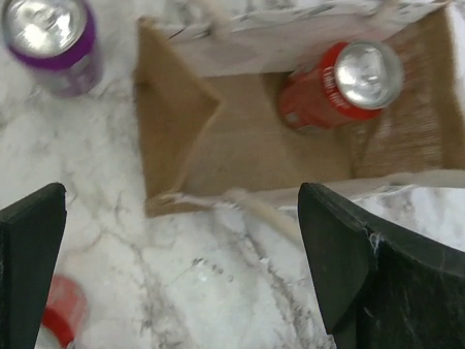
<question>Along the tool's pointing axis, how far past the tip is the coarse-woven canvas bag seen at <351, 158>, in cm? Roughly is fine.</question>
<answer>approximately 17 cm</answer>
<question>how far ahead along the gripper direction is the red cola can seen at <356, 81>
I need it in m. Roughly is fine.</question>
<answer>approximately 0.14 m</answer>
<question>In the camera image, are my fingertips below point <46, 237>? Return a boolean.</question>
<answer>false</answer>
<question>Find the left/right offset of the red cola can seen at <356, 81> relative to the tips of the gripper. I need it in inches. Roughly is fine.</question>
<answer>5 in to the right</answer>
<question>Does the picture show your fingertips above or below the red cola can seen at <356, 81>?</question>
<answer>below</answer>
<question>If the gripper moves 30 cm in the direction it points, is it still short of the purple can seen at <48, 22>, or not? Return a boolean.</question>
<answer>false</answer>
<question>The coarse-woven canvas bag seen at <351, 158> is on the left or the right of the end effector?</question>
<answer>right</answer>
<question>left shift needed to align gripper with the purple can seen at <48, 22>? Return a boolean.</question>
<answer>true</answer>
